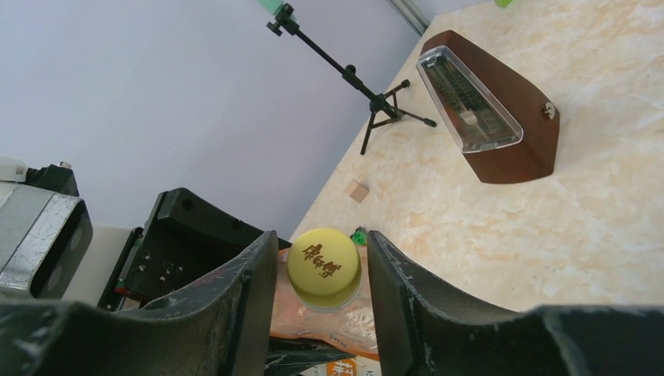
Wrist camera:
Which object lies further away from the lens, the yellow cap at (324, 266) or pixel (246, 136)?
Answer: Pixel (246, 136)
